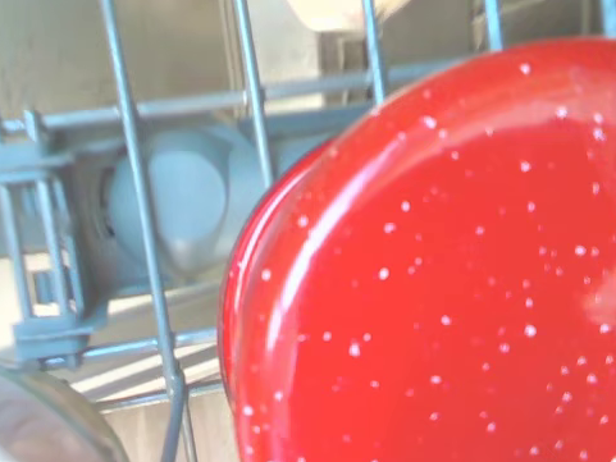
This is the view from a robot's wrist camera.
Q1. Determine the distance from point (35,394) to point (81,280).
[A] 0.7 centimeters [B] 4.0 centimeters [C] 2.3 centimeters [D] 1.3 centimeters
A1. [B] 4.0 centimeters

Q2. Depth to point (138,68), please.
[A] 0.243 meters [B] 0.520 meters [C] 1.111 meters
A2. [B] 0.520 meters

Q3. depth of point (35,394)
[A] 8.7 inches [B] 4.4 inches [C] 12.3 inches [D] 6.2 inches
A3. [D] 6.2 inches

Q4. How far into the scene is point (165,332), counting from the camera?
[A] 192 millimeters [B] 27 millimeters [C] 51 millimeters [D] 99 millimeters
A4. [A] 192 millimeters

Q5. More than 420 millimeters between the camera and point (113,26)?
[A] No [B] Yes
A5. [A] No

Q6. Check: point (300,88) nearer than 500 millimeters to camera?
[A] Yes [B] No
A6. [A] Yes

